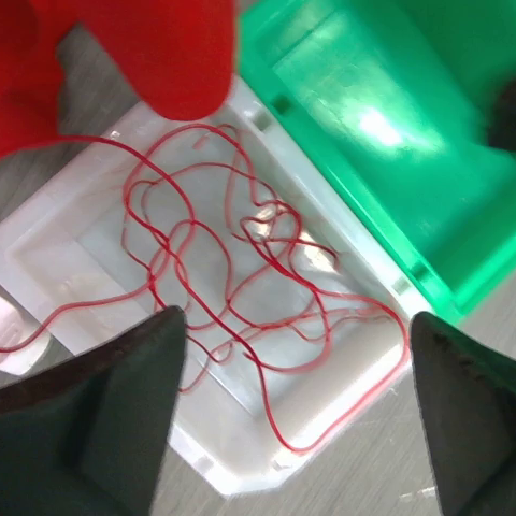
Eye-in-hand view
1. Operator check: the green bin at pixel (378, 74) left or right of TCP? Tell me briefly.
Right, judging by the image.
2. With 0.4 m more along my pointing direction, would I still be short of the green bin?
No.
